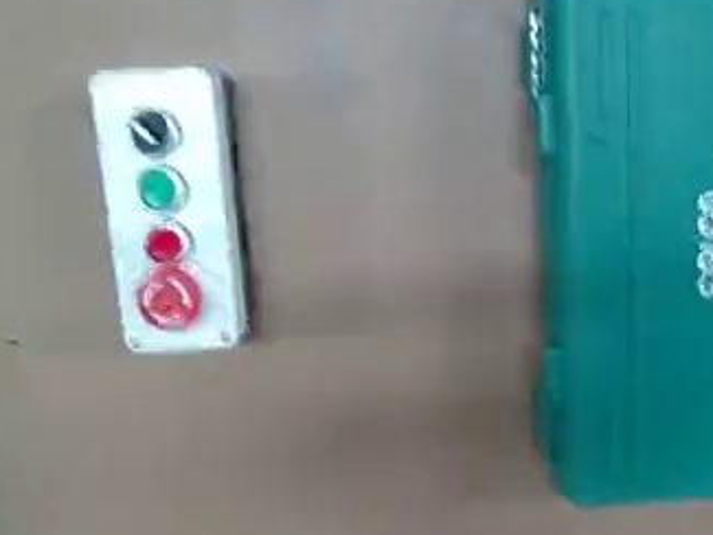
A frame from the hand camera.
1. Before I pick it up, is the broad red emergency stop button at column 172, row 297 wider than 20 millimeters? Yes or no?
Yes
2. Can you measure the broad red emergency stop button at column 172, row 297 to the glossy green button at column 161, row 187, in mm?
Around 66 millimeters
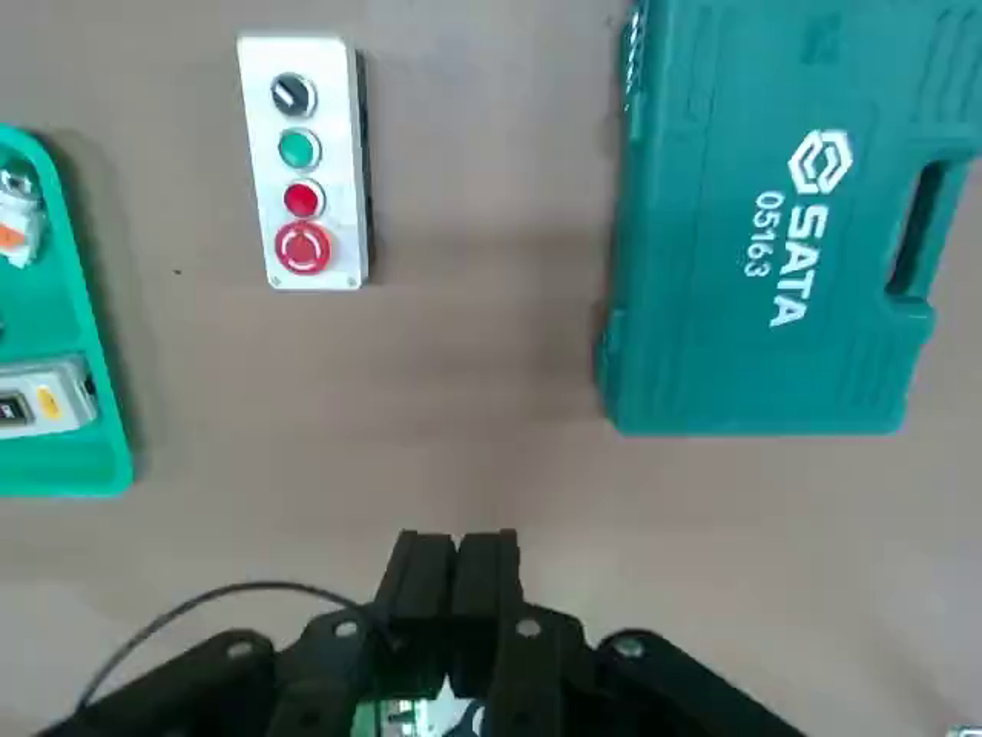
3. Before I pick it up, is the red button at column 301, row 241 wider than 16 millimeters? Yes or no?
Yes
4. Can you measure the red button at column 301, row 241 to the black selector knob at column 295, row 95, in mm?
Around 95 millimeters
